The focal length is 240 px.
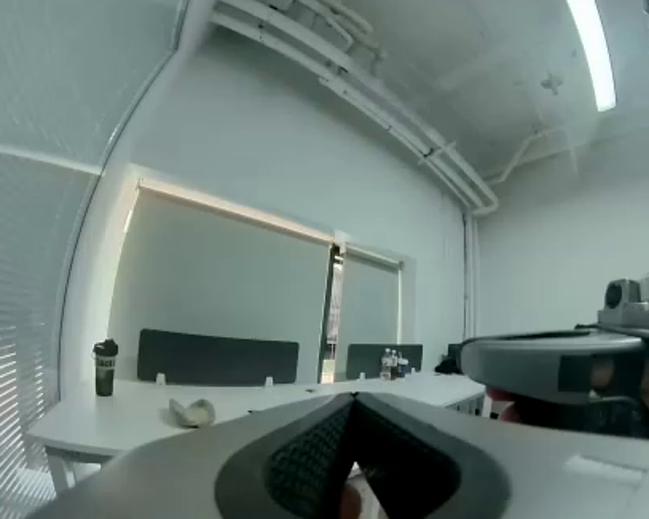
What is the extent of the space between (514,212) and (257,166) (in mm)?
3376

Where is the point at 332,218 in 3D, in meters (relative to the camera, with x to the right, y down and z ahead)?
(0.056, -0.302, 1.780)

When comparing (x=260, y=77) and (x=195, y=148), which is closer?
(x=195, y=148)

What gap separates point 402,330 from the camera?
210.7 cm

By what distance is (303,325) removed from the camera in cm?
162.1

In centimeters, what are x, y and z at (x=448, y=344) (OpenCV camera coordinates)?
(129.6, 89.4, 221.4)

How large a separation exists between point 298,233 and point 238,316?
0.716m

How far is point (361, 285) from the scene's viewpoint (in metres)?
2.009

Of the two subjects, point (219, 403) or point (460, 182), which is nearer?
point (219, 403)

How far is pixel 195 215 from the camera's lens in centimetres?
138.7

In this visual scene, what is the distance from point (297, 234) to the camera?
1.746 metres

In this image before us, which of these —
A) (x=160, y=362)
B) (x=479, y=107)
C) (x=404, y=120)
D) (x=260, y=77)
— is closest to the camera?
(x=160, y=362)

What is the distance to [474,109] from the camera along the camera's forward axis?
97.74 inches

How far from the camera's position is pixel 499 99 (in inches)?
88.18

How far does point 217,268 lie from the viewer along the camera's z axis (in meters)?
1.399

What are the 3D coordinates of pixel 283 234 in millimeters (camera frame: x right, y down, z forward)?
(-289, -173, 1684)

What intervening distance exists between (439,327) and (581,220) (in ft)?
7.730

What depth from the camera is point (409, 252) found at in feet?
7.340

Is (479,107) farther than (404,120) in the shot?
Yes

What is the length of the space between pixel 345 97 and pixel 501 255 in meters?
2.810

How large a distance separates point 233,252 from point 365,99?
5.228 feet

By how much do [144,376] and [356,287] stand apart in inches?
61.17

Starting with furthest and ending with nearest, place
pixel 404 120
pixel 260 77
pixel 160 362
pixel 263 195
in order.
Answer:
pixel 404 120, pixel 260 77, pixel 263 195, pixel 160 362
